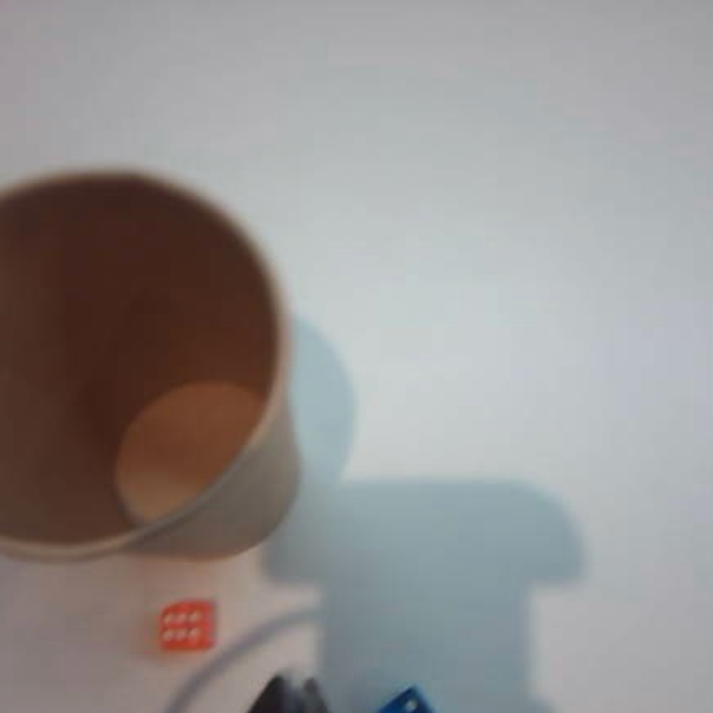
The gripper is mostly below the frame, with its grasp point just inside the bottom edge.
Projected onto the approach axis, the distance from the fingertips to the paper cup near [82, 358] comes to 4 inches.
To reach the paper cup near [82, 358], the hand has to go left.
